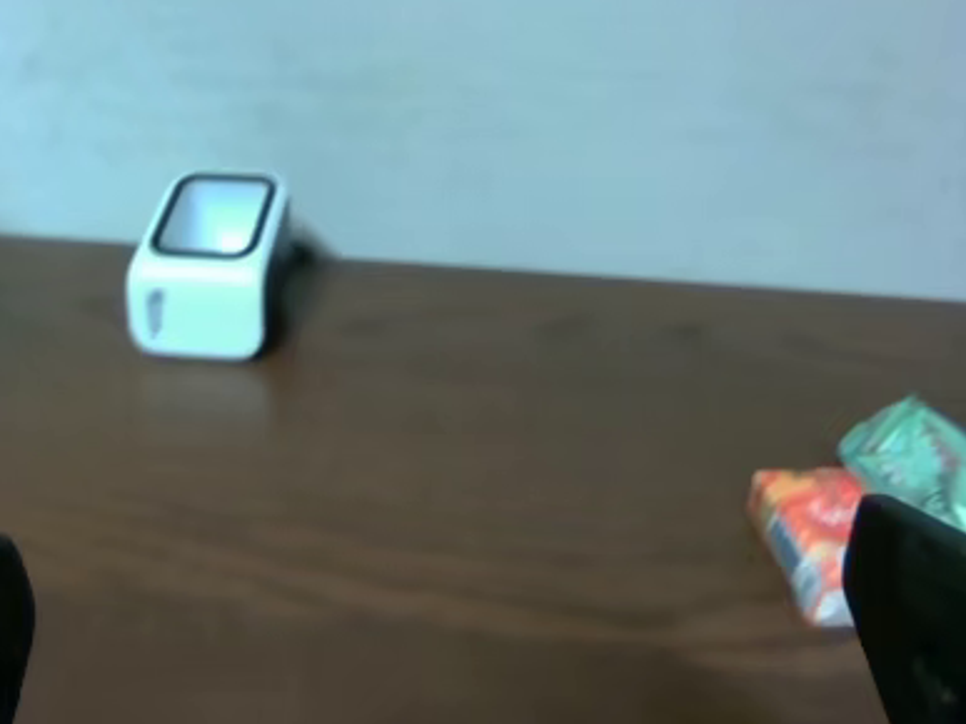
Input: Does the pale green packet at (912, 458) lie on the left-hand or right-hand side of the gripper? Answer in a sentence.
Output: The pale green packet at (912, 458) lies to the gripper's right.
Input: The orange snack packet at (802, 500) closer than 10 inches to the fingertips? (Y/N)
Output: N
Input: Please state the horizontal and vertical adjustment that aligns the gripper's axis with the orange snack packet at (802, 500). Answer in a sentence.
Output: The alignment correction needed for the orange snack packet at (802, 500) in the gripper frame is 17.8 centimetres to the right and 17.1 centimetres down.
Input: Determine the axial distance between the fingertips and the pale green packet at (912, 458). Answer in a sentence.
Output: In the pointing direction, the distance still to close between the jaws and the pale green packet at (912, 458) is 23.6 centimetres.
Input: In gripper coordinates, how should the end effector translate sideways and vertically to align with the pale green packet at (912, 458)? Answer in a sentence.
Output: To line the gripper up with the pale green packet at (912, 458) in its own frame, it should move 22.8 centimetres to the right and 15.2 centimetres down.
